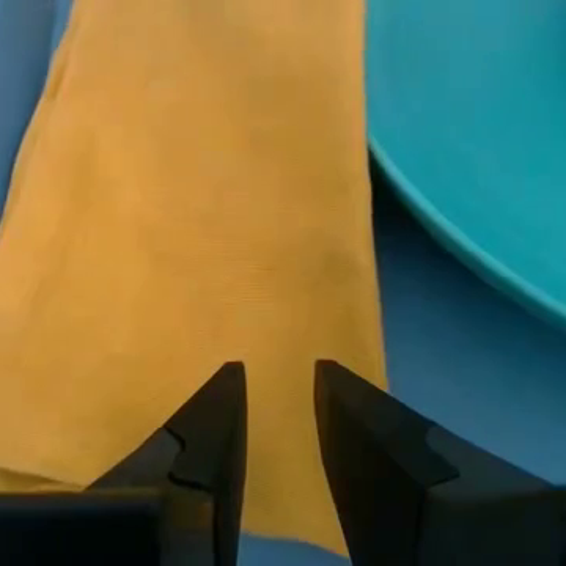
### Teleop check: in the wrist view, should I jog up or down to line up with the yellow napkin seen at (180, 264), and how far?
1.4 centimetres up

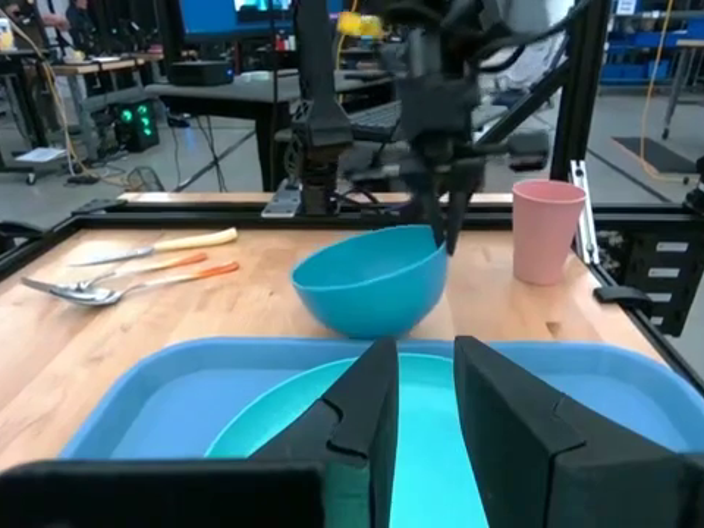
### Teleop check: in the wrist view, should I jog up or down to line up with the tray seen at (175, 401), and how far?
17.2 centimetres down

